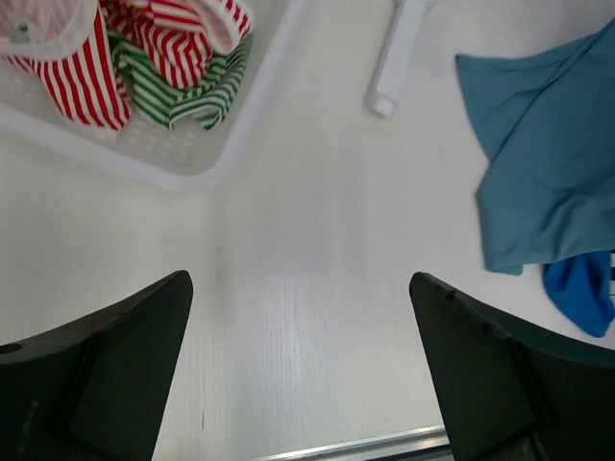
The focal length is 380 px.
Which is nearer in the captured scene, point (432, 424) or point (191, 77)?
point (191, 77)

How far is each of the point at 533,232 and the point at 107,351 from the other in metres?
0.501

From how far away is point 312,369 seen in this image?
14.93 inches

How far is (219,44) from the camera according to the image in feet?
1.022

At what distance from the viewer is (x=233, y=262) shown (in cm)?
37.1

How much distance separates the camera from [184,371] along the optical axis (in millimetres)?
347

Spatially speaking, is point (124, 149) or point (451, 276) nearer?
point (124, 149)

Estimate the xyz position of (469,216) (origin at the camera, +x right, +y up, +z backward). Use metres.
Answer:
(0.195, 0.021, -0.454)

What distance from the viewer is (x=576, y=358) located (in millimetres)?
65

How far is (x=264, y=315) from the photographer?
0.373 m

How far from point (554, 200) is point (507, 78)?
0.565 feet

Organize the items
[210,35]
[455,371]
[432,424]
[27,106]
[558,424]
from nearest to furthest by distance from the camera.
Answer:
[558,424], [455,371], [210,35], [27,106], [432,424]

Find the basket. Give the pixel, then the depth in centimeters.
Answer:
(173, 157), 36.7 centimeters

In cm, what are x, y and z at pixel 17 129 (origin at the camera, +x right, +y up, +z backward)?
(-19.2, 6.9, -24.5)

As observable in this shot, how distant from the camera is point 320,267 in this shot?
1.296 feet

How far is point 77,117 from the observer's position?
310 millimetres

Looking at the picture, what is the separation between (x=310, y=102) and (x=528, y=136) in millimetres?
290

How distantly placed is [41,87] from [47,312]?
20.5 centimetres
